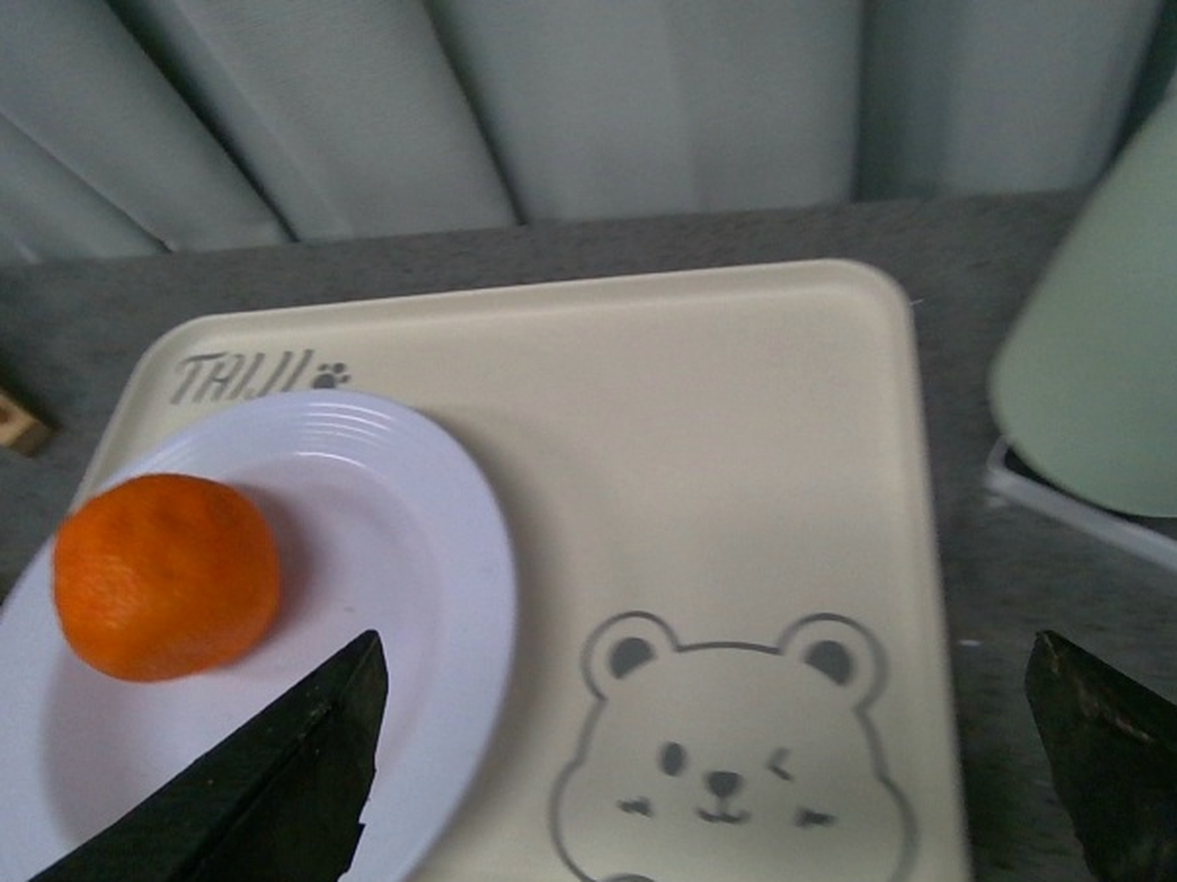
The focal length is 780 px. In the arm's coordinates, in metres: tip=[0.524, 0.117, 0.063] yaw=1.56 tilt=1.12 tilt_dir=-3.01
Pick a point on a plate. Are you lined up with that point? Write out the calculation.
Plate: pixel (383, 516)
Going straight down, the gripper lands at: (799, 843)
Gap right in the picture ≈ -0.158 m
Gap up in the picture ≈ 0.128 m
Picture right, in the arm's axes = (cos(yaw), sin(yaw)) = (cos(1.56), sin(1.56)) = (0.011, 1.000)
Picture up, in the arm's axes = (-sin(yaw), cos(yaw)) = (-1.000, 0.011)
Move = gap right × picture right + gap up × picture up = -0.158 × (0.011, 1.000) + 0.128 × (-1.000, 0.011) = (-0.130, -0.157) m
Target = tip + move = (0.524, 0.117) + (-0.130, -0.157) = (0.394, -0.040) m
Length of the move = √((-0.130)² + (-0.157)²) = 0.204 m
Lined up (within 0.02 m)? 0.204 ≥ 0.02, so no
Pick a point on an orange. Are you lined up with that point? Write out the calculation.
Orange: pixel (166, 561)
Going straight down, the gripper lands at: (799, 843)
Gap right in the picture ≈ -0.193 m
Gap up in the picture ≈ 0.080 m
Picture right, in the arm's axes = (cos(yaw), sin(yaw)) = (cos(1.56), sin(1.56)) = (0.011, 1.000)
Picture up, in the arm's axes = (-sin(yaw), cos(yaw)) = (-1.000, 0.011)
Move = gap right × picture right + gap up × picture up = -0.193 × (0.011, 1.000) + 0.080 × (-1.000, 0.011) = (-0.082, -0.192) m
Target = tip + move = (0.524, 0.117) + (-0.082, -0.192) = (0.442, -0.075) m
Length of the move = √((-0.082)² + (-0.192)²) = 0.209 m
Lined up (within 0.02 m)? 0.209 ≥ 0.02, so no
